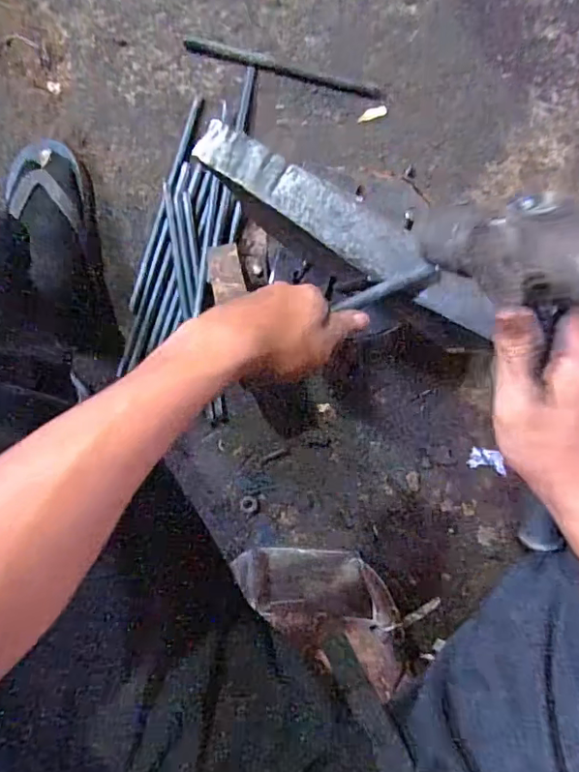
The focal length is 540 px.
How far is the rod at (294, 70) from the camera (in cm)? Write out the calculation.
Edges: (183, 41), (384, 95)
Real span ≈ 29.4 cm
Span in pixels = √((384 - 183)² + (95 - 41)²) = 208 px
Distance from the camera = focal length × real span / span in pixels = 540 × 29.4 / 208 = 76.3 cm
